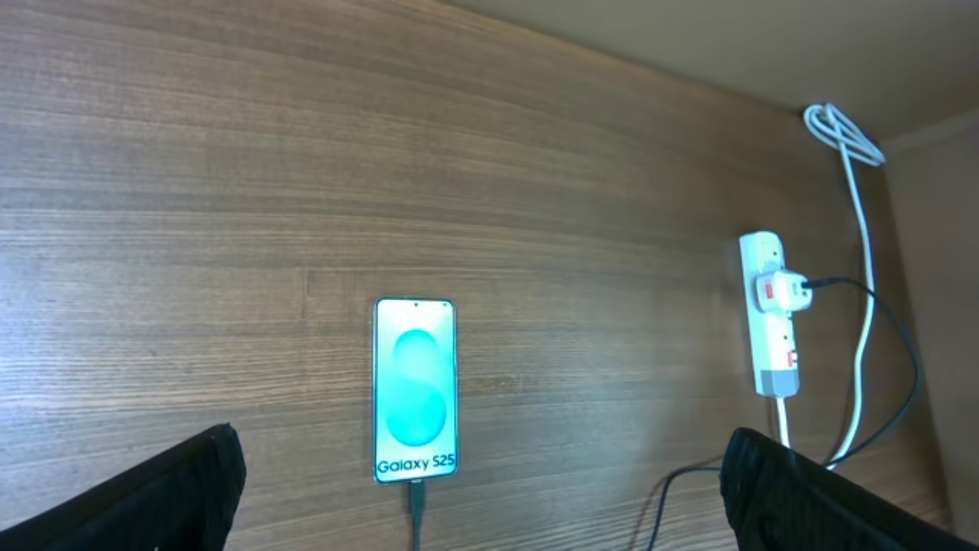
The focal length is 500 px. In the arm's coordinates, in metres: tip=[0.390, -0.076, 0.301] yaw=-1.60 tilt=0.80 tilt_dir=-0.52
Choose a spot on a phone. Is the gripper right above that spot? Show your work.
Phone: at (416, 380)
Where the gripper would land: (303, 404)
Gap right in the picture ≈ 0.086 m
Gap up in the picture ≈ 0.020 m
Picture right, in the arm's axes = (cos(yaw), sin(yaw)) = (cos(-1.60), sin(-1.60)) = (-0.029, -1.000)
Picture up, in the arm's axes = (-sin(yaw), cos(yaw)) = (1.000, -0.029)
Move = gap right × picture right + gap up × picture up = 0.086 × (-0.029, -1.000) + 0.020 × (1.000, -0.029) = (0.018, -0.087) m
New position = tip + move = (0.390, -0.076) + (0.018, -0.087) = (0.408, -0.163) m
Length of the move = √(0.018² + (-0.087)²) = 0.089 m
Lined up (within 0.02 m)? 0.089 ≥ 0.02, so no
